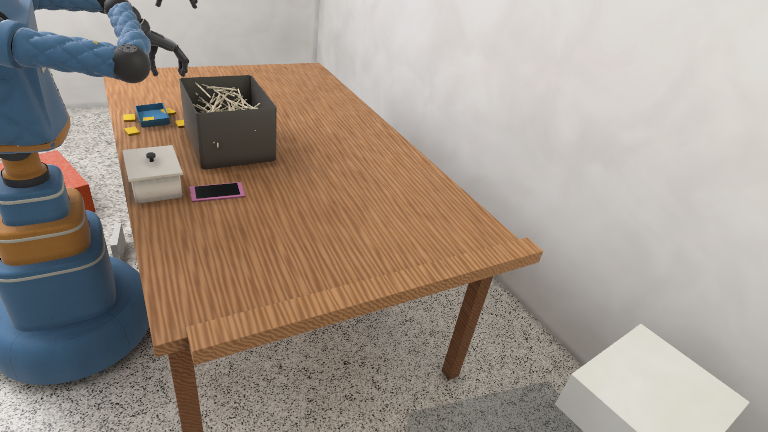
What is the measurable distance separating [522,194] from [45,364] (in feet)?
6.783

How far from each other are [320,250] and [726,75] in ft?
4.435

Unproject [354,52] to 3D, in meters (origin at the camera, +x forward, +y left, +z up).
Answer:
(3.615, 0.222, 1.229)

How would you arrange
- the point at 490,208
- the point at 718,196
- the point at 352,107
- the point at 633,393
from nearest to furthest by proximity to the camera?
1. the point at 633,393
2. the point at 718,196
3. the point at 352,107
4. the point at 490,208

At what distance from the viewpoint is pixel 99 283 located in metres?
1.755

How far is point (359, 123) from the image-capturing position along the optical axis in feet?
7.377

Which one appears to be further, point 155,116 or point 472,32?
point 472,32

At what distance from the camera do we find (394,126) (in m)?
3.287

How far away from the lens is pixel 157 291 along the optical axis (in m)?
1.235

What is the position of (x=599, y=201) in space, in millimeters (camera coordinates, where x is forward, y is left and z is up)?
(1953, -875, 59)

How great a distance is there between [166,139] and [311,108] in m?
0.698

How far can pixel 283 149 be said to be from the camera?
1945mm

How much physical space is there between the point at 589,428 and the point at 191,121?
65.00 inches

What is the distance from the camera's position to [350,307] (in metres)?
1.270

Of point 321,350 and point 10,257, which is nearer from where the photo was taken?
point 10,257

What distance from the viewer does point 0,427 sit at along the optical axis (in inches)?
64.09

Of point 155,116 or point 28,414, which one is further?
point 155,116

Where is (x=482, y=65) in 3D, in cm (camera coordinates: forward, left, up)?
(241.7, -49.5, 75.6)

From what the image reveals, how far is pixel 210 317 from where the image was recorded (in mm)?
1188

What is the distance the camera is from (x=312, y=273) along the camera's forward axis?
4.484 feet

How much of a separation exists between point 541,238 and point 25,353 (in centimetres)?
211.2

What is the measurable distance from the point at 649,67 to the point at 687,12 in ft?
0.648

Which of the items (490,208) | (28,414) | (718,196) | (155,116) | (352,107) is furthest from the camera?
(490,208)
